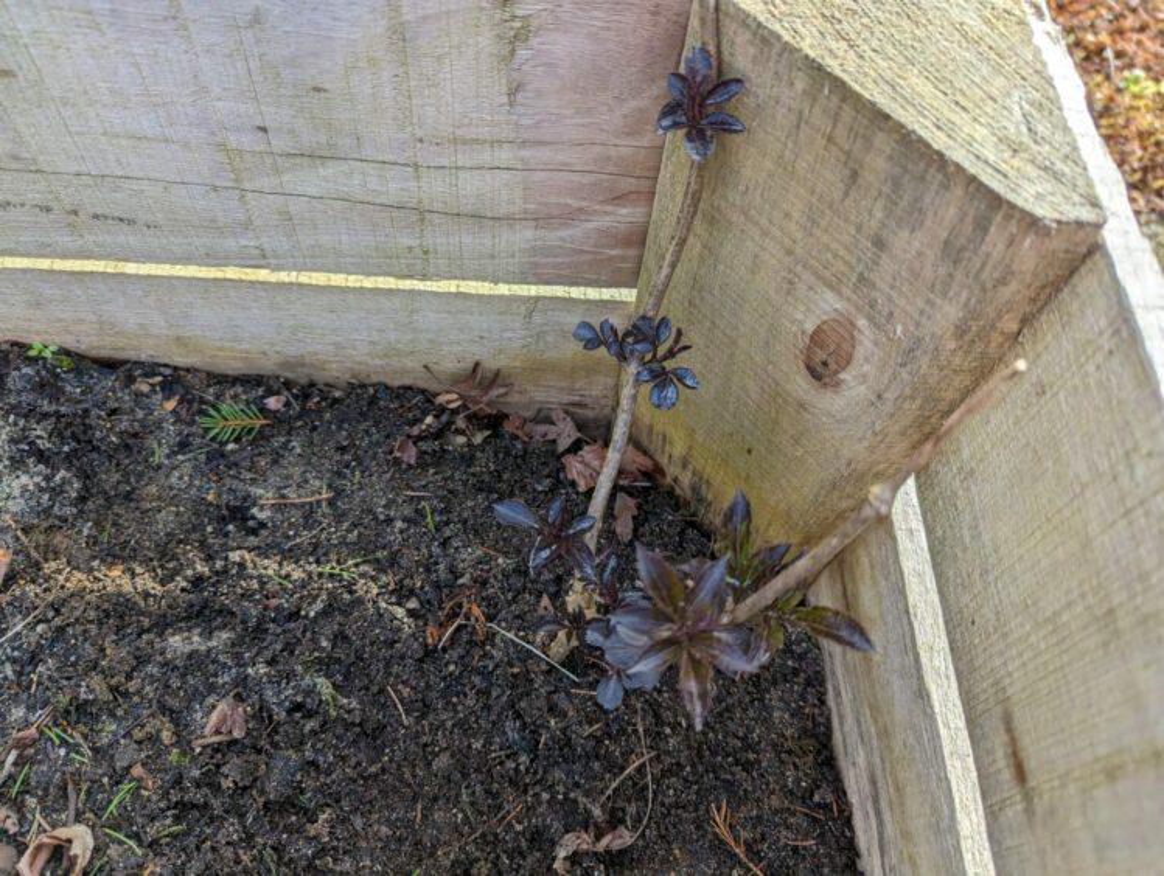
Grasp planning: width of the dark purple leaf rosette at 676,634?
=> In reality, the dark purple leaf rosette at 676,634 is 0.060 m wide.
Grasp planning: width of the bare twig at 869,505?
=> In reality, the bare twig at 869,505 is 0.008 m wide.
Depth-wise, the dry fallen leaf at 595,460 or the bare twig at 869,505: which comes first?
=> Of the dry fallen leaf at 595,460 and the bare twig at 869,505, the shallower in depth is the bare twig.
